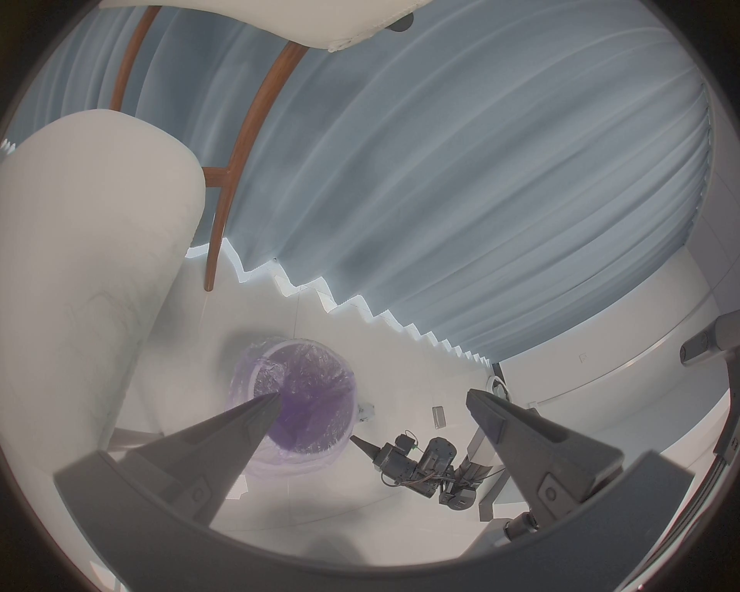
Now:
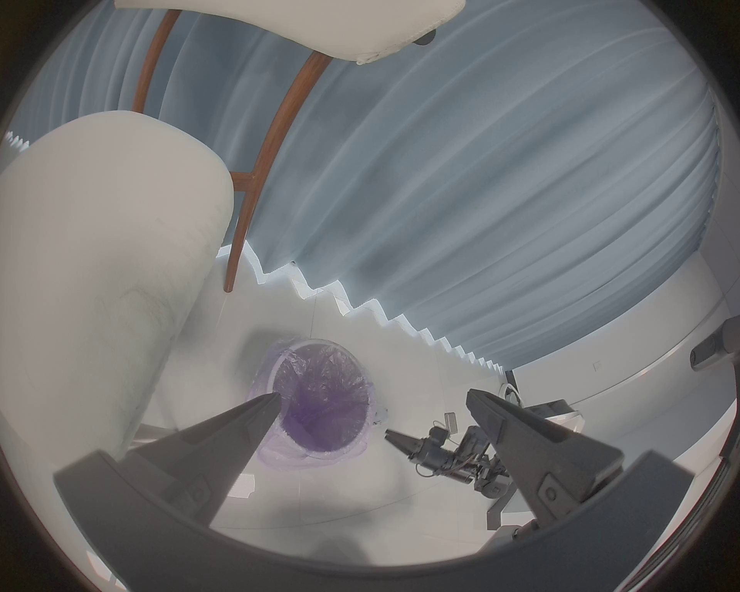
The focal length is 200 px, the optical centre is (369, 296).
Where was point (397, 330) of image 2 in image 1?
[382, 325]
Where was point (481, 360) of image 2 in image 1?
[468, 353]
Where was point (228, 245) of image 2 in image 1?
[204, 244]
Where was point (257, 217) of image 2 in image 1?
[236, 214]
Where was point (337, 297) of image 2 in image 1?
[321, 294]
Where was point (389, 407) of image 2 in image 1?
[375, 403]
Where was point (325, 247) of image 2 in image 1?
[306, 243]
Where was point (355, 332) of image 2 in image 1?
[339, 329]
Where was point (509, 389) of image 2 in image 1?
[496, 381]
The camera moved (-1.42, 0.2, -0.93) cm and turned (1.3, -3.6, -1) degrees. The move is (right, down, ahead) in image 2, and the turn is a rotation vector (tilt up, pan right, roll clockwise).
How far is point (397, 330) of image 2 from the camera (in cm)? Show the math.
Same point in image 1: (382, 325)
Lens distortion: small
Without the rotation = (382, 325) rotated by (-1.3, 3.6, 1) degrees = (394, 330)
Shift in x = 394 - 397 = -3 px, too small to triangulate
Estimated depth ≈ 103.7 cm
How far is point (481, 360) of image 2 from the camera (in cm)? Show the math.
Same point in image 1: (468, 353)
Lens distortion: too large to triangulate
Estimated depth ≈ 155.1 cm
